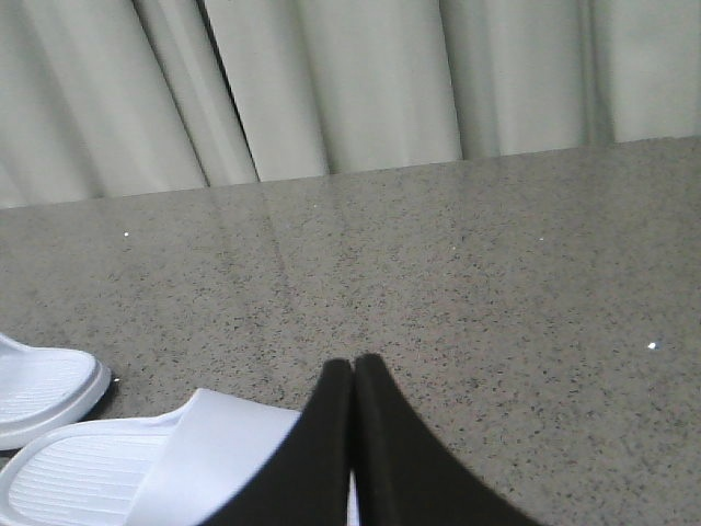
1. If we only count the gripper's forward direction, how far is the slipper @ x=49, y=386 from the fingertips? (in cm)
22.3 cm from the fingertips.
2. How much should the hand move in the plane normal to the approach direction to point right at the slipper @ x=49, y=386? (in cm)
Shift 20.9 cm to the left and 14.8 cm down.
